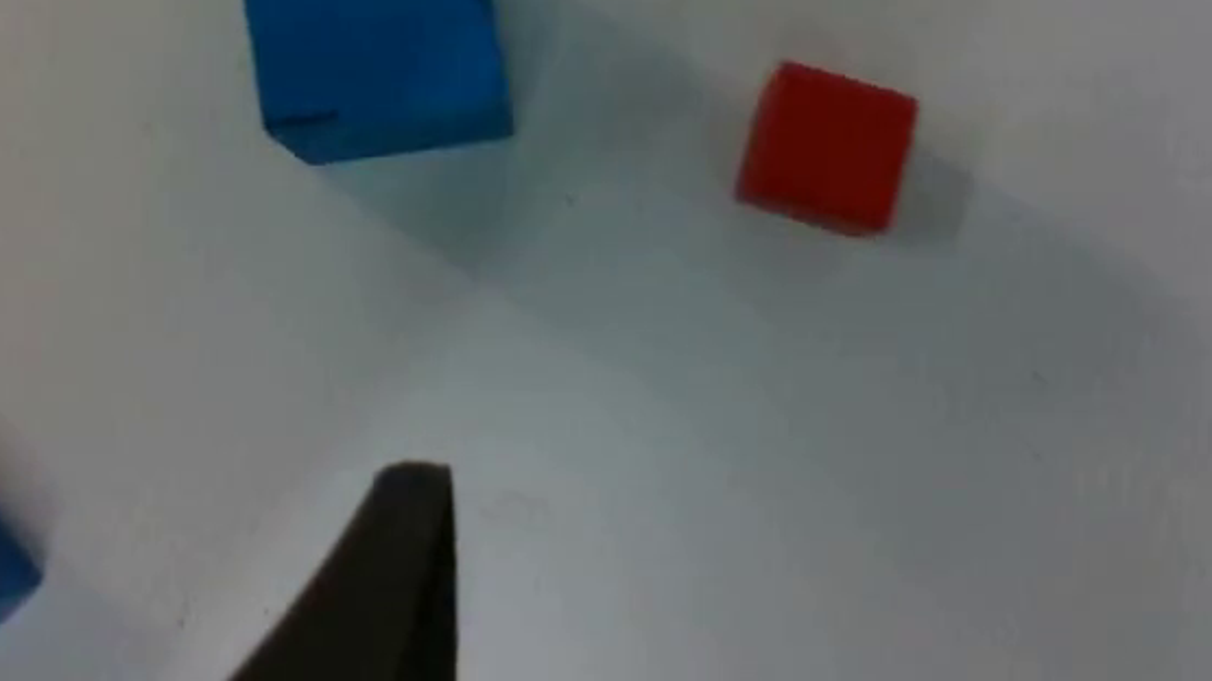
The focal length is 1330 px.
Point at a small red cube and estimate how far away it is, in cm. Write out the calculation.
Location: (830, 136)
Edges: (754, 128), (901, 170)
Size in pixels = sqrt((901 - 754)^2 + (170 - 128)^2) = 153 px
Real size ≈ 3.2 cm
Depth = focal length * real size / size in pixels = 1330 * 3.2 / 153 = 27.8 cm
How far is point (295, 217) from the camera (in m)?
0.305
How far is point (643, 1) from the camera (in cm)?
31.3
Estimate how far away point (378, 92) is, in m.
0.256
